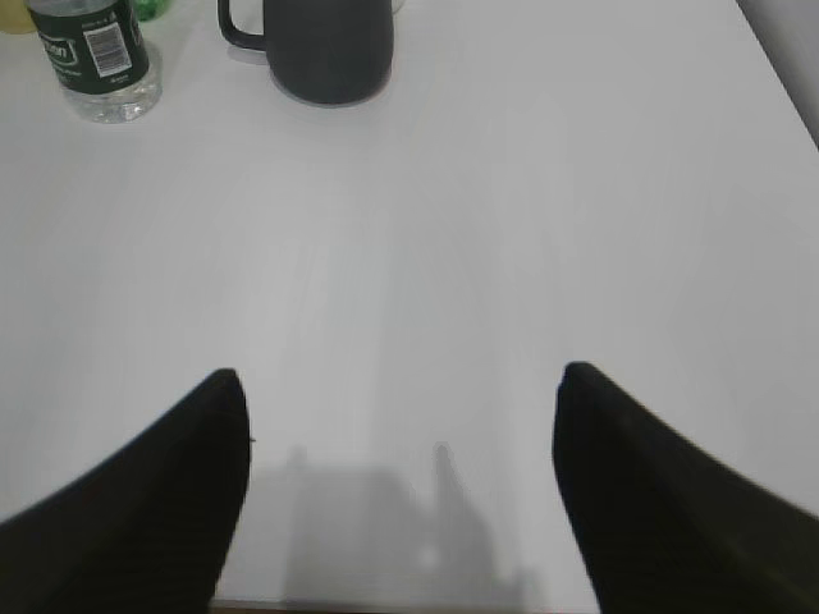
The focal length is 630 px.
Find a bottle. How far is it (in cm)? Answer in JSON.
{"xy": [106, 70], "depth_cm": 37.8}
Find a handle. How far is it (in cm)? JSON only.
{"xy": [248, 41], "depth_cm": 44.0}
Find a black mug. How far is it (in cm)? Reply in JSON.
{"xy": [328, 47], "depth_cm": 39.5}
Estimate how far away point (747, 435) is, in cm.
31.0
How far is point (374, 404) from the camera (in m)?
0.308
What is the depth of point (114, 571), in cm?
6.8
